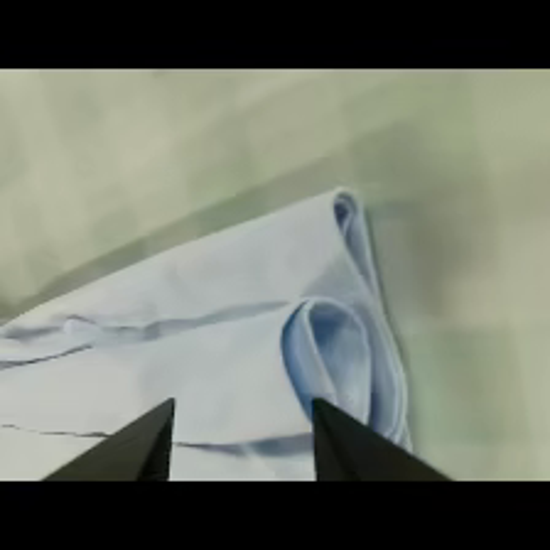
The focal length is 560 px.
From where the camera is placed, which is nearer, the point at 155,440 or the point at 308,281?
the point at 155,440

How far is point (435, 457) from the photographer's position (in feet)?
0.716

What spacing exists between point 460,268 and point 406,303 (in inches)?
0.96

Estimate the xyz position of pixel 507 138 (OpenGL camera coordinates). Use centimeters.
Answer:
(8.1, 5.1, -17.1)

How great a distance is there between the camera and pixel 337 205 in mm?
209

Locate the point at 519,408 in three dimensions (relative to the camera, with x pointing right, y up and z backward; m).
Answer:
(0.095, -0.035, -0.192)

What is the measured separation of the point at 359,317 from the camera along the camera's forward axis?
0.212m

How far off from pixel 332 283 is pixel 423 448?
7.4 cm

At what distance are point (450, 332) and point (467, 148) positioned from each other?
63mm

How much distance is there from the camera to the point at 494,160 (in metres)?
0.175

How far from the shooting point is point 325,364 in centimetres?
22.2

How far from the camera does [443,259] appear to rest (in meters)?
0.194

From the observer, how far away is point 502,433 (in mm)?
198

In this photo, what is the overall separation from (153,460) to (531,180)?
13.9 cm

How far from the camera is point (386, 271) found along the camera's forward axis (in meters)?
0.209

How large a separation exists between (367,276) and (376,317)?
0.64 inches

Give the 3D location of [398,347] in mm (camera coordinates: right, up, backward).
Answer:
(61, -16, -215)

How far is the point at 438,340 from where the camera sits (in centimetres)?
20.4
